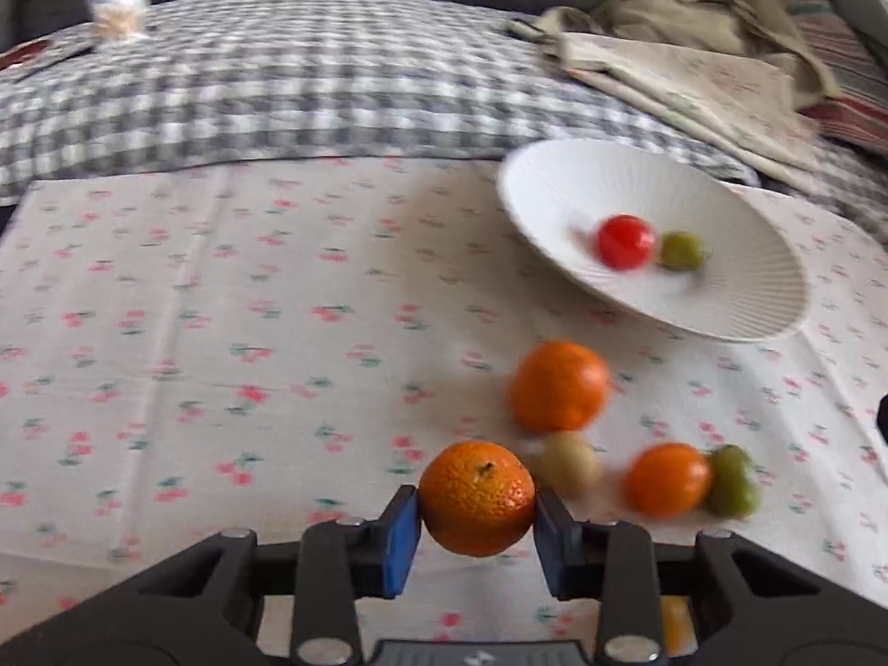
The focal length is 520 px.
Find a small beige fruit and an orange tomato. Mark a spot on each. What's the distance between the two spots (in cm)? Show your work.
Small beige fruit: pixel (571, 466), depth ≈ 20.6 cm
Orange tomato: pixel (669, 480), depth ≈ 20.7 cm
Difference across the image ≈ 4.4 cm
Depth difference = 20.7 - 20.6 = 0.1 cm
Distance = sqrt(difference across the image^2 + depth difference^2) = sqrt(4.4^2 + 0.1^2) = 4.4 cm
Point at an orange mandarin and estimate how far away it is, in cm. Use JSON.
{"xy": [478, 497], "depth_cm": 12.9}
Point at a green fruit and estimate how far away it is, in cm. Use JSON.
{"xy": [734, 481], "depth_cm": 21.1}
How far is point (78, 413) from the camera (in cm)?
19.6
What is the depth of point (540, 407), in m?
0.218
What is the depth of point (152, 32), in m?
0.420
